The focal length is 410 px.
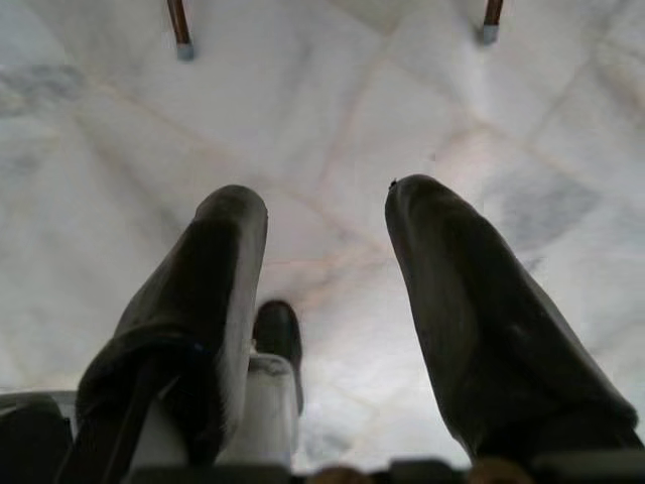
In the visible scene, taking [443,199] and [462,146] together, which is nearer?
[443,199]

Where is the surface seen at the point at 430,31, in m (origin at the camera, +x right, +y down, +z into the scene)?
(0.160, -0.301, 0.595)

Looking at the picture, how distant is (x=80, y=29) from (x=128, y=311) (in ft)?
2.37

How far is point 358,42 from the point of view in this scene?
59.9 centimetres

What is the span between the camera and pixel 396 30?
596 mm

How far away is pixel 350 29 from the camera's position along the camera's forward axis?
599 mm

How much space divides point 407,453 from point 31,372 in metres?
0.60

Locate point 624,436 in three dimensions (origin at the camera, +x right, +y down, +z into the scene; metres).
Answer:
(0.044, 0.029, 0.059)

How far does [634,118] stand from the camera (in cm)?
59.6

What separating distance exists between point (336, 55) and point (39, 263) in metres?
0.56

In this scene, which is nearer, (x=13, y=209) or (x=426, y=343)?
(x=426, y=343)

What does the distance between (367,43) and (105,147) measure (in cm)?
42.9

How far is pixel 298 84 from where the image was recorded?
1.981ft

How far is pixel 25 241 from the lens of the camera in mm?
632

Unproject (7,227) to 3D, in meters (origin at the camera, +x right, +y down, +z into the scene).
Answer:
(-0.495, -0.013, 0.633)

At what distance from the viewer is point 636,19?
595mm

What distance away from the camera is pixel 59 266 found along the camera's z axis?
630 millimetres

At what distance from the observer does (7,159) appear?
0.63 meters

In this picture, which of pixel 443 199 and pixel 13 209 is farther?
pixel 13 209

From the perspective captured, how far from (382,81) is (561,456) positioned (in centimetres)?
60.8

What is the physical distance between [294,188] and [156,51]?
29.7cm
